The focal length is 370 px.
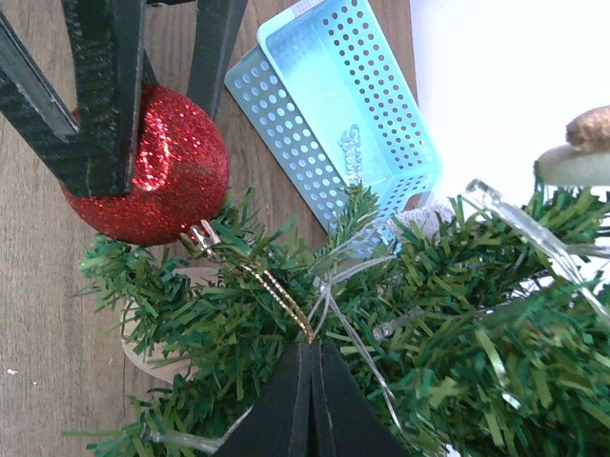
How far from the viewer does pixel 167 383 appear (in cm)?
32.2

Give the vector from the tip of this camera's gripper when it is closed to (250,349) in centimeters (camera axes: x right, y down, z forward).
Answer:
(-1.9, 0.5, 2.4)

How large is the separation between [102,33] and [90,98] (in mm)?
14

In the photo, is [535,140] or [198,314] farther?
[535,140]

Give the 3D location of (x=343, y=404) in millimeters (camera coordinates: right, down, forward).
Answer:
(7, 30, 62)

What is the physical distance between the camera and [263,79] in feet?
1.177

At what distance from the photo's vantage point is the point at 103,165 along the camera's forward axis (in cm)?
8.8

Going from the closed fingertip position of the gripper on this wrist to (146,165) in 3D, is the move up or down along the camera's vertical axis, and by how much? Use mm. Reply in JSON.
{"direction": "up", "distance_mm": 51}

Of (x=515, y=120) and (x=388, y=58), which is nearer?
(x=388, y=58)

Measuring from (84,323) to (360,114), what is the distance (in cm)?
44.6

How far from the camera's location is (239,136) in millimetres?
405

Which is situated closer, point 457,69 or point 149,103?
point 149,103

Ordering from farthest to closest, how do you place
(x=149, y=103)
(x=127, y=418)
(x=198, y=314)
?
1. (x=127, y=418)
2. (x=198, y=314)
3. (x=149, y=103)

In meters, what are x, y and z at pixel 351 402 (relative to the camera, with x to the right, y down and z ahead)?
(0.008, 0.029, 0.062)

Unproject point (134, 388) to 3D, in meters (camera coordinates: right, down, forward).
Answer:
(-0.138, 0.132, 0.303)

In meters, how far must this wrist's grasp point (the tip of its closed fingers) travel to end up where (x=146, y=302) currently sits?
0.061

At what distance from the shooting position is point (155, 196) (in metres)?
0.099

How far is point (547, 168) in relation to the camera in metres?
0.095

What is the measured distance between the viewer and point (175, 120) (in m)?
0.101

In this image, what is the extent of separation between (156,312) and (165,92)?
70 millimetres

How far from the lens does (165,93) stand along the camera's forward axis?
104 mm

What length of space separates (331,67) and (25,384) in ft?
1.593

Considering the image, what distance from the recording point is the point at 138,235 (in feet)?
0.350

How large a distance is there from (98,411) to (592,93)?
718 millimetres

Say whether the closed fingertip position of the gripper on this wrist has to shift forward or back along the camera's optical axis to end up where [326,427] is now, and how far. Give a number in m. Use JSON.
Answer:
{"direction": "back", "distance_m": 0.037}

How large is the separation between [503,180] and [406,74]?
261 mm

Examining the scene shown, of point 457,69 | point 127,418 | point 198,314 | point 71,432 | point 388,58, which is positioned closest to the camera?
point 198,314
